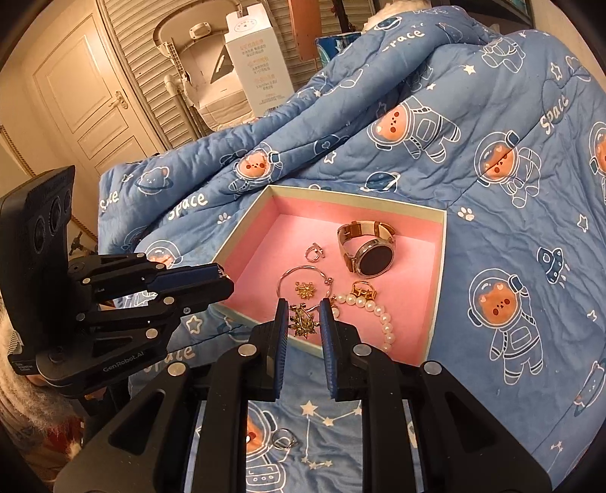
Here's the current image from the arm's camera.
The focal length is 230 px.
camera-to-watch near <369, 247> distance ... 193 mm
camera-to-tall white carton near <258, 69> distance ... 414 mm
camera-to-point at <224, 222> distance ... 308 mm
camera-to-point at <305, 86> distance ... 345 mm
camera-to-point at <150, 321> distance ... 106 mm
camera-to-point at <133, 314> distance ... 101 mm
the watch near <369, 247> to the tall white carton near <258, 69> dist ... 485 mm
3D distance between the point at <156, 283> and the point at <224, 222> ... 179 mm
